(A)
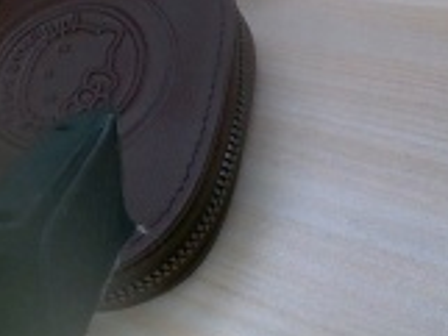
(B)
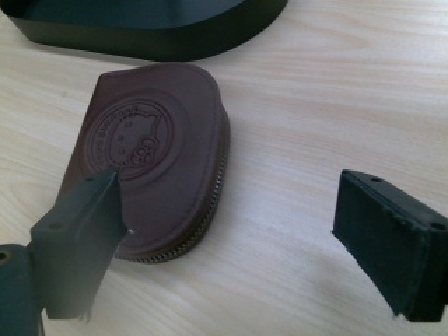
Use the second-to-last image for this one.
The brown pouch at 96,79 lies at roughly 167 mm from the camera.
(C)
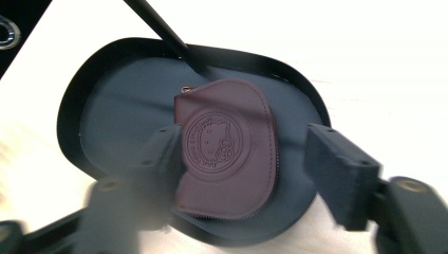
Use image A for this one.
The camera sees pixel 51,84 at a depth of 171 mm.
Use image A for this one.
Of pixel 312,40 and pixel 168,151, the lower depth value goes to pixel 168,151.
